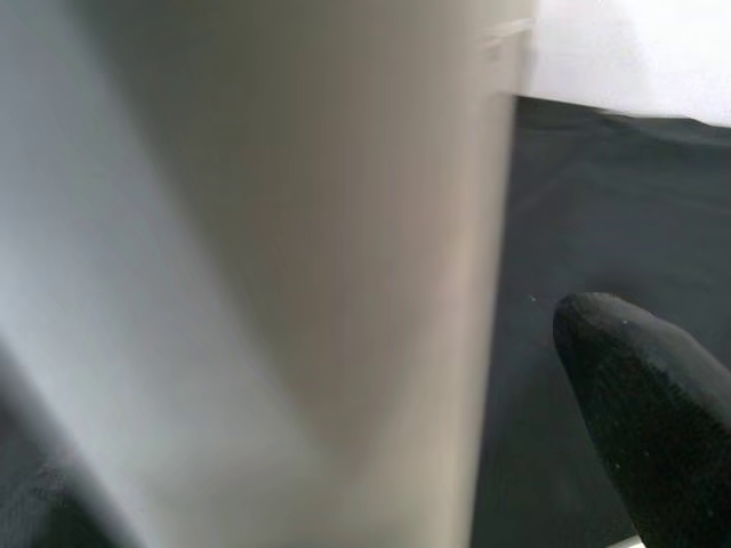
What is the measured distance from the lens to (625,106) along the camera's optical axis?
0.531 meters

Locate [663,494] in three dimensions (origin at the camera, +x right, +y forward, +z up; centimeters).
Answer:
(4.1, 6.5, -3.2)

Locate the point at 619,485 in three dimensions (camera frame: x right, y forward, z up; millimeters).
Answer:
(39, 72, -34)

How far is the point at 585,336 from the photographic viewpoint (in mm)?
83

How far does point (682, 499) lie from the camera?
0.062 meters

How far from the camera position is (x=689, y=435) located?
0.213 feet

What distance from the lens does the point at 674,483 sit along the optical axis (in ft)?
0.210

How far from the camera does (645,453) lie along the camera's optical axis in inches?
2.73

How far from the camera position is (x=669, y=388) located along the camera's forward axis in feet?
0.223

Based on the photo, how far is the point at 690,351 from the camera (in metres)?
0.070

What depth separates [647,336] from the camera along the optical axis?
7.4cm

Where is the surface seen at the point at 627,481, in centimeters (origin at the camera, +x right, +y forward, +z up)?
(4.0, 7.0, -3.2)
